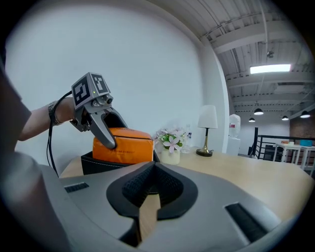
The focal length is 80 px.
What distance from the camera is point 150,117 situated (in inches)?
19.49

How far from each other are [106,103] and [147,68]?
0.455 m

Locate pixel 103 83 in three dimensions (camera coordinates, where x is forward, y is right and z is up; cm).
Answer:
(16.3, -15.0, 11.8)

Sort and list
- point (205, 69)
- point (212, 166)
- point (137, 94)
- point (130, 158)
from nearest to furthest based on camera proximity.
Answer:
point (130, 158) < point (212, 166) < point (137, 94) < point (205, 69)

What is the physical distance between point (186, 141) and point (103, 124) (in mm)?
542

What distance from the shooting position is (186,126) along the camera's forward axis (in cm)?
57.0

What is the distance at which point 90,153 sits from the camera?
6.22 inches

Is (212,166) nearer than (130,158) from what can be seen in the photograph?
No

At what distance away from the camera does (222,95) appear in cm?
77.0

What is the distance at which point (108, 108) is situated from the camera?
20.3 cm

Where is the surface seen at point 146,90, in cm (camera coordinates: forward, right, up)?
(46.9, -7.6, 23.9)

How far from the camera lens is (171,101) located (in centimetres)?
59.0

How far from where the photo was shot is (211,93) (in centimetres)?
89.3

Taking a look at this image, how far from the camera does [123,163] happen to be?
0.155m

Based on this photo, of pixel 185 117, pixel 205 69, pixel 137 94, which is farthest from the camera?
pixel 205 69

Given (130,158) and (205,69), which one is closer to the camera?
(130,158)

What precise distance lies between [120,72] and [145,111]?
29.2 centimetres

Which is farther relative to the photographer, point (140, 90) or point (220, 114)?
point (220, 114)

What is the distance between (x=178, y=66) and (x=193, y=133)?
28.37 inches

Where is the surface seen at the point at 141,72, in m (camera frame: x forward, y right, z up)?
(0.441, -0.112, 0.367)

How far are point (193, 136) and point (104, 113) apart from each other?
32.35 inches

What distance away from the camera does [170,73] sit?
0.579 m

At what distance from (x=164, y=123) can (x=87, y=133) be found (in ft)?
1.609
